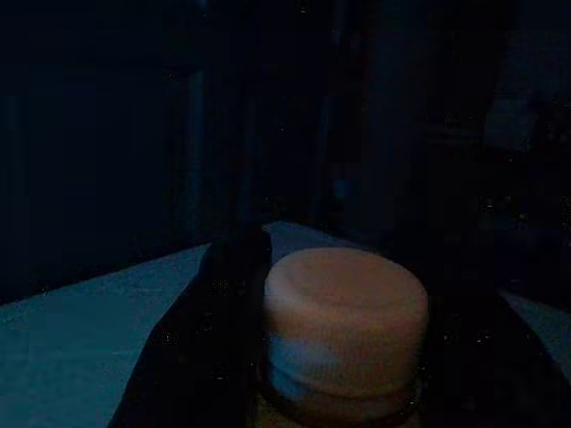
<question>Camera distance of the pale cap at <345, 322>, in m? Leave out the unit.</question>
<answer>0.066</answer>
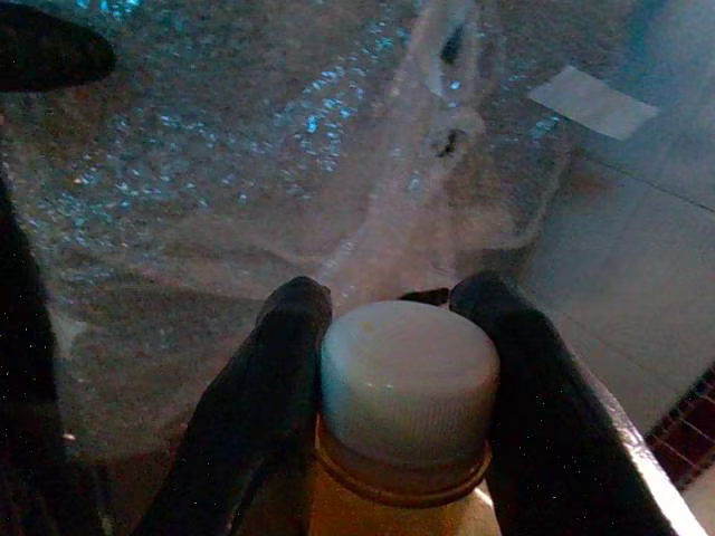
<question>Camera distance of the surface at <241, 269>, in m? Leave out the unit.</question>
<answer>0.239</answer>
